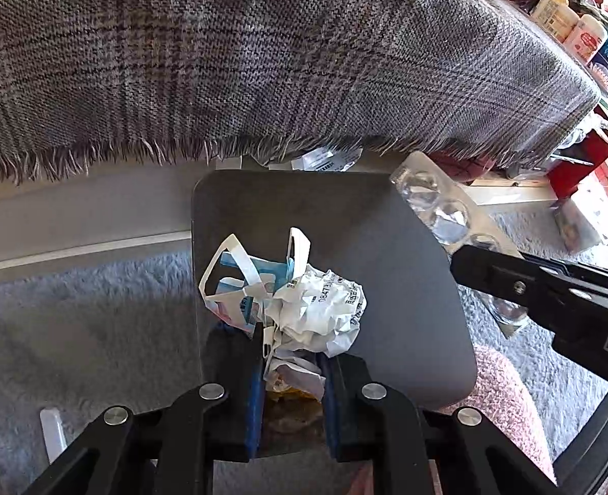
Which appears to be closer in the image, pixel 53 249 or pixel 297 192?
pixel 297 192

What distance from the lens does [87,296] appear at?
35.6 cm

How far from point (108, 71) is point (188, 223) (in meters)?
0.25

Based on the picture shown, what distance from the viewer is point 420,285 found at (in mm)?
219

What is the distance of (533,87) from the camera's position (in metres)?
0.23

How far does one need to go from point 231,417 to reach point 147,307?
36.0 centimetres

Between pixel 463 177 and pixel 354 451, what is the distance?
531 millimetres

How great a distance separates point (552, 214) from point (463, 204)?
0.88m

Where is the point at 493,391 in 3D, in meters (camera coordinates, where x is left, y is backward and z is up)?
(-0.225, -0.293, -0.167)

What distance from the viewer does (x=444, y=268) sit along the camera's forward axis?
23.0 cm

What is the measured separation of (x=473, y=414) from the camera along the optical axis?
0.205 ft

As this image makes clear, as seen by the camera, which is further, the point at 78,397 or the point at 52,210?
the point at 78,397

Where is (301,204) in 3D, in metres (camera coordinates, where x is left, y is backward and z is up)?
(0.002, -0.223, 0.031)

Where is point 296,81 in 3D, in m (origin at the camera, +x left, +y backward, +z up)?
(0.004, -0.189, 0.110)

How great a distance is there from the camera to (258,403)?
7.8 centimetres

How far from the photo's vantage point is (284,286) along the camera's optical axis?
97mm

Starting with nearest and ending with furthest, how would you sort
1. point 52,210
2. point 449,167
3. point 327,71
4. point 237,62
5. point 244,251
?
point 244,251
point 237,62
point 327,71
point 52,210
point 449,167

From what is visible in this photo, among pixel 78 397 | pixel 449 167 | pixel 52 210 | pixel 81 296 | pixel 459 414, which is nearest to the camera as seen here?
pixel 459 414

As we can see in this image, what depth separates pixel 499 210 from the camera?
2.022 ft

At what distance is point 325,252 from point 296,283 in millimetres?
115

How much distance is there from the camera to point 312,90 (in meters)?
0.20

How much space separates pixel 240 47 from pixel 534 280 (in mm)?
184

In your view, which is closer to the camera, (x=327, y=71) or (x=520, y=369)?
(x=327, y=71)
